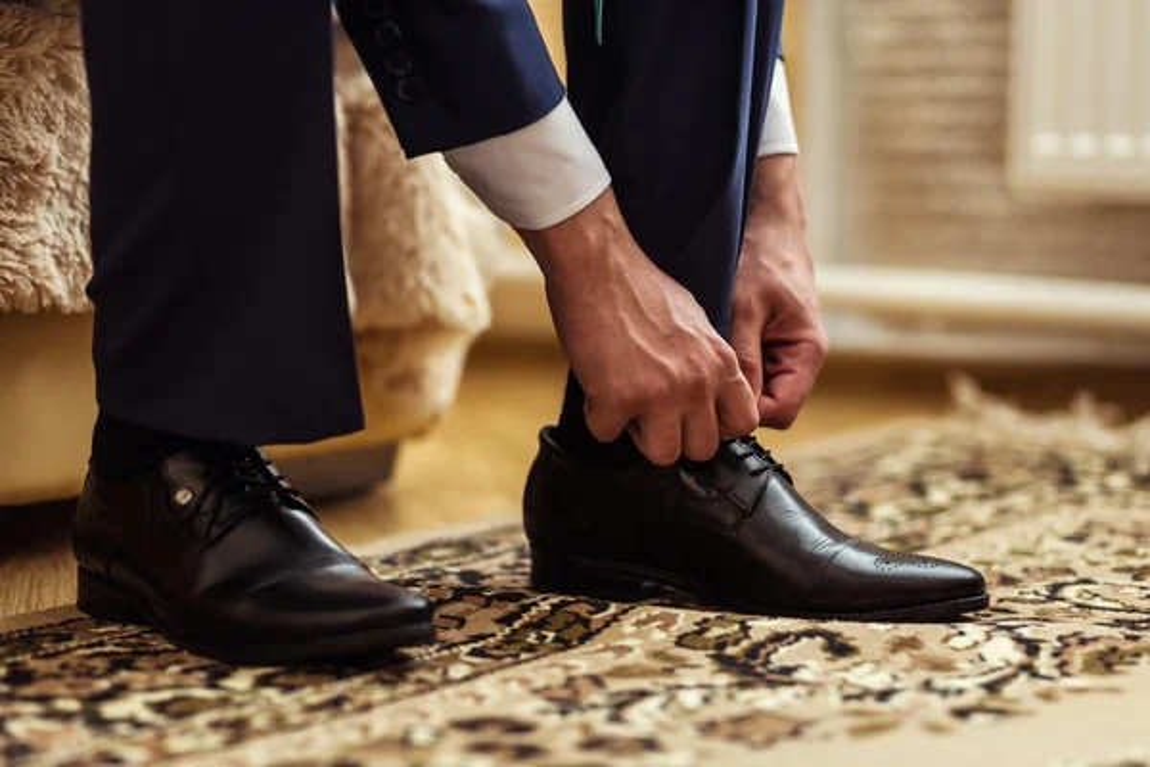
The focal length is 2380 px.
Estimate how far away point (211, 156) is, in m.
1.37
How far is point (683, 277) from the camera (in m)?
1.54
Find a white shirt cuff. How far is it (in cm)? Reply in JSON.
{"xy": [535, 171], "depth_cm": 144.0}
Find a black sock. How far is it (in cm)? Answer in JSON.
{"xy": [131, 447], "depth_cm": 148.0}
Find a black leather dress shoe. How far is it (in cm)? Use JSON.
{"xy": [723, 541], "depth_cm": 156.1}
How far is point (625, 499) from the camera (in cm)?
159.5
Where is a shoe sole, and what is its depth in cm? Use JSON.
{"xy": [704, 595], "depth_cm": 159.1}
